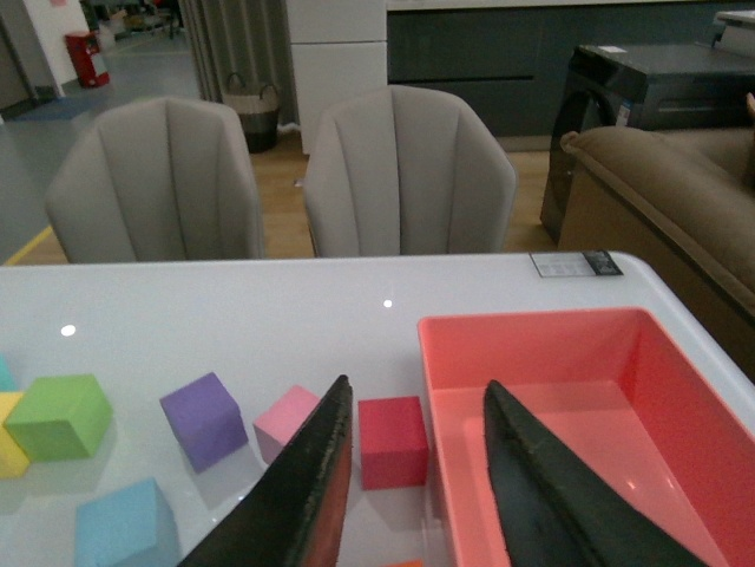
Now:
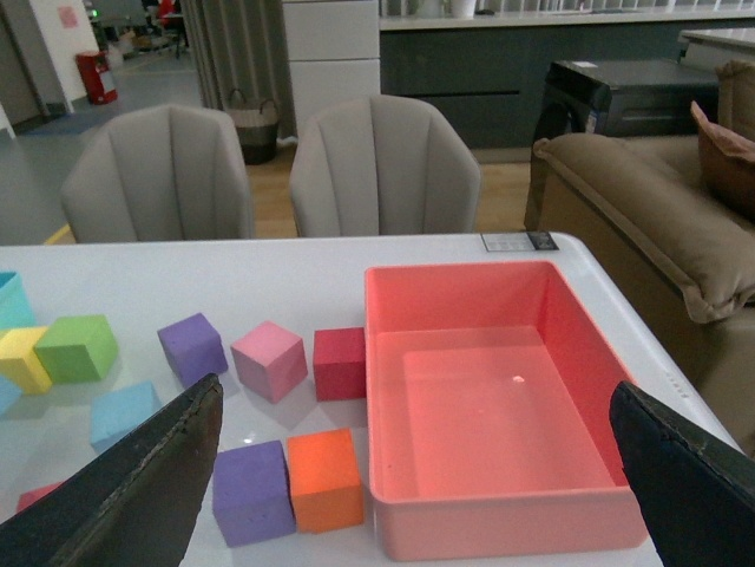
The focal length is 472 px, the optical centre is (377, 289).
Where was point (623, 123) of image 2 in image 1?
[659, 115]
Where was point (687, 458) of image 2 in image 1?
on the gripper
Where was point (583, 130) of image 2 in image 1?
[614, 122]
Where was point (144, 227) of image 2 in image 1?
[141, 237]
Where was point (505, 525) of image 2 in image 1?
out of view
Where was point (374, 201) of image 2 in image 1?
[396, 206]
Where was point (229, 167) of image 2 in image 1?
[235, 169]
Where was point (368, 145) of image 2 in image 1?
[390, 144]
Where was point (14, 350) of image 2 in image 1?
out of view
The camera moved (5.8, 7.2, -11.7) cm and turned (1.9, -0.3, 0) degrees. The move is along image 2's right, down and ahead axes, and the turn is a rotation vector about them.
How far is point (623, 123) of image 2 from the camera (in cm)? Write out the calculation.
In image 1: (659, 115)
Lens distortion: small
Corrected for the turn = (659, 115) rotated by (-1.9, 0.3, 0) degrees = (659, 132)
Shift in x = 659 − 623 = 36 px
Pixels from centre = 659 − 377 = 282 px
Depth = (focal length × move right − pixels from centre × move ahead) ÷ shift = (472 × 5.8 − 282 × (-11.7)) ÷ 36 = (2737.6 − (-3299.4)) ÷ 36 = 6037 ÷ 36 = 167.7 cm
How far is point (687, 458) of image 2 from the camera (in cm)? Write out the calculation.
In image 1: it moves with the camera, so can't triangulate
Depth by eye ≈ 7.7 cm
